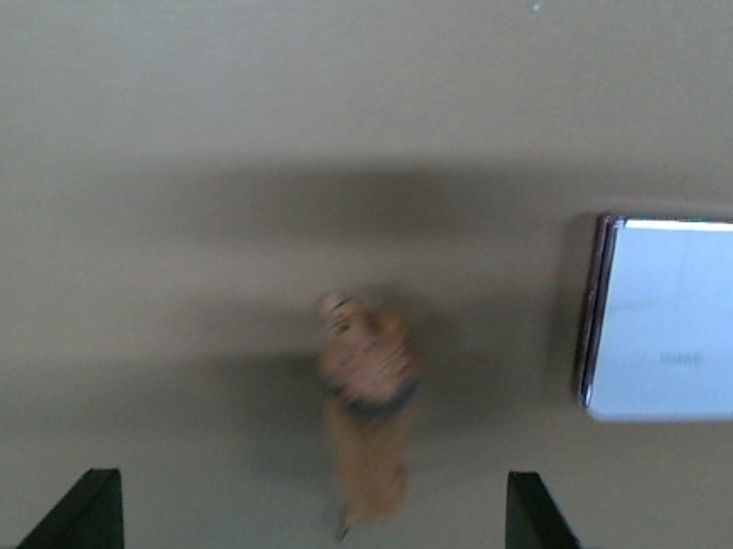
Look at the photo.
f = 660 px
Prompt: Along the viewing direction, how far away is the spot at pixel (120, 315) in centimetres? Number only.
Response: 27.5

Prompt: How far does the camera sit from the phone in centimetres? Number only.
Response: 26.7

Prompt: Report the depth difference of the spot at pixel (432, 415) with respect to the spot at pixel (312, 91). Use centimetres. Number only.
Response: 4.6

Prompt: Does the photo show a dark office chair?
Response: no

